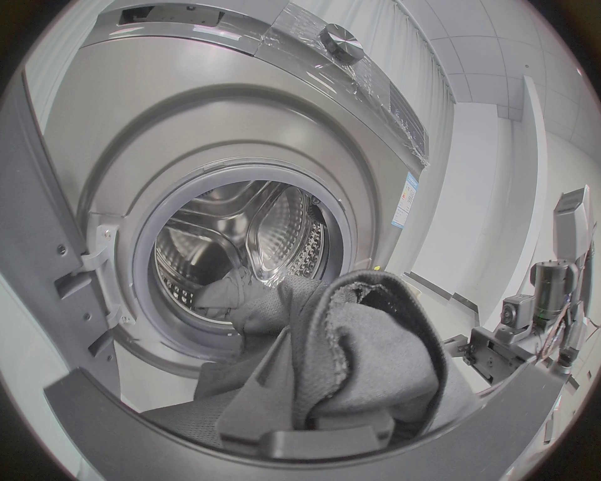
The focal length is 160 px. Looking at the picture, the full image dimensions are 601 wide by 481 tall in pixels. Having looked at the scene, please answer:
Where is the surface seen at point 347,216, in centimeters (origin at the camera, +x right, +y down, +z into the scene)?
(7.0, -3.4, 23.8)

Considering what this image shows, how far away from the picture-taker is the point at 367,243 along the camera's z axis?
29.1cm

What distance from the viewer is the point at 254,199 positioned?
43.9cm

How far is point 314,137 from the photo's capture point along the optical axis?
16.9 cm

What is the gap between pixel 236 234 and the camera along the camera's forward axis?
448mm

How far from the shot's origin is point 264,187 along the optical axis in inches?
17.54

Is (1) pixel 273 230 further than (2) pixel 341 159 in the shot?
Yes

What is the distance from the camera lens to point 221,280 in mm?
390

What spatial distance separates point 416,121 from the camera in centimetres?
23.4

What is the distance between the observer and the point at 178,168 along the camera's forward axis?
0.392ft

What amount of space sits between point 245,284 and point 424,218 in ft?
7.034

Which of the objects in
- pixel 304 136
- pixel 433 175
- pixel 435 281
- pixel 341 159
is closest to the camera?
pixel 304 136

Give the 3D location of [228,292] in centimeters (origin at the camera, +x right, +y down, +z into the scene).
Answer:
(-17.6, 13.0, 37.0)

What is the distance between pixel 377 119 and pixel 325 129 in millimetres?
91

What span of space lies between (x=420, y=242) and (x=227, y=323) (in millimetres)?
2430

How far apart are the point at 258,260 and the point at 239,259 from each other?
0.215 ft

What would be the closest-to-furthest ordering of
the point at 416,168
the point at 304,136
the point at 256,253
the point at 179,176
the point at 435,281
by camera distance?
1. the point at 179,176
2. the point at 304,136
3. the point at 416,168
4. the point at 256,253
5. the point at 435,281

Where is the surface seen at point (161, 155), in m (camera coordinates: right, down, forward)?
(-0.123, -0.075, 0.107)

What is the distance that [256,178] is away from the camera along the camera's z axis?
0.153 m

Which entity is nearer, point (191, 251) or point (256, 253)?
point (191, 251)

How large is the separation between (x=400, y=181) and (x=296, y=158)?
0.212m

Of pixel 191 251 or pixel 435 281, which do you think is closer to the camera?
pixel 191 251

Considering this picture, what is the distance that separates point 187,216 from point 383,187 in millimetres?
457
